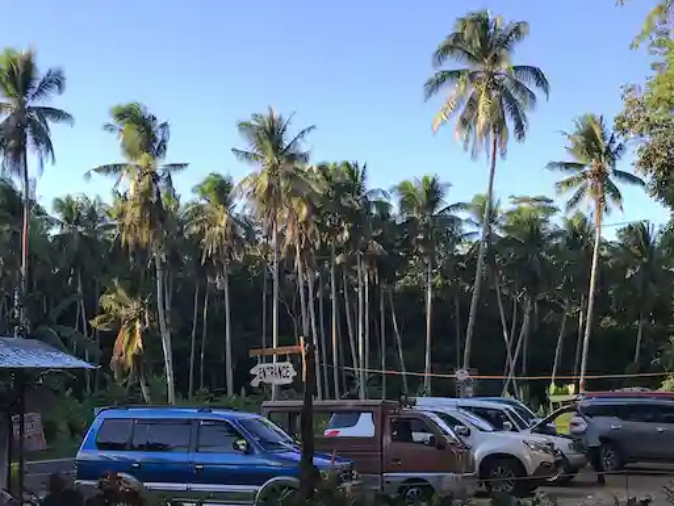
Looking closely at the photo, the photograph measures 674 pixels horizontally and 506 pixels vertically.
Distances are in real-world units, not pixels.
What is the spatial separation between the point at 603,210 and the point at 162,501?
118ft

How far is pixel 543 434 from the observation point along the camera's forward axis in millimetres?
19793

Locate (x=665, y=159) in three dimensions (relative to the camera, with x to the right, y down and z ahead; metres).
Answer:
(10.20, -2.86, 32.80)

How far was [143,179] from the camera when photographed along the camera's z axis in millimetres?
43624

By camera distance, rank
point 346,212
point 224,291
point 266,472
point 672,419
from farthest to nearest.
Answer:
point 224,291
point 346,212
point 672,419
point 266,472

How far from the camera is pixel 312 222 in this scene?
148 feet

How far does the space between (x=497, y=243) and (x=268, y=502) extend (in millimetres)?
43670

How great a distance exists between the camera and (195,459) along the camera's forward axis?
13.9 metres

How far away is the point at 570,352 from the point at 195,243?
2303 centimetres

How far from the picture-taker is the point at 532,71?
41.4m

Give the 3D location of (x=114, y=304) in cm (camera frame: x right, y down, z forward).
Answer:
(-1145, 265, 5318)

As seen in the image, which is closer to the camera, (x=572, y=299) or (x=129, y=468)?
(x=129, y=468)

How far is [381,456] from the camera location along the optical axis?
49.7ft

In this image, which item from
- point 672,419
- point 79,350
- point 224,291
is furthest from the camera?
point 224,291

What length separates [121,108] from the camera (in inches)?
1765

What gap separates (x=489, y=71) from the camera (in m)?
41.2

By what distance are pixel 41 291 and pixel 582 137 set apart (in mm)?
31530

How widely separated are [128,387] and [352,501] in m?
42.2

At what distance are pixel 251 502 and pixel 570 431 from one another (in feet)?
32.7

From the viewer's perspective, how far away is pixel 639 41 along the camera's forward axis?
1322 inches

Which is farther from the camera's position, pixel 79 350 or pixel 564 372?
pixel 564 372

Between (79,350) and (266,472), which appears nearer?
(266,472)

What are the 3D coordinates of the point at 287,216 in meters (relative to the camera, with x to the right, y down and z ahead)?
(-2.14, -1.55, 44.58)
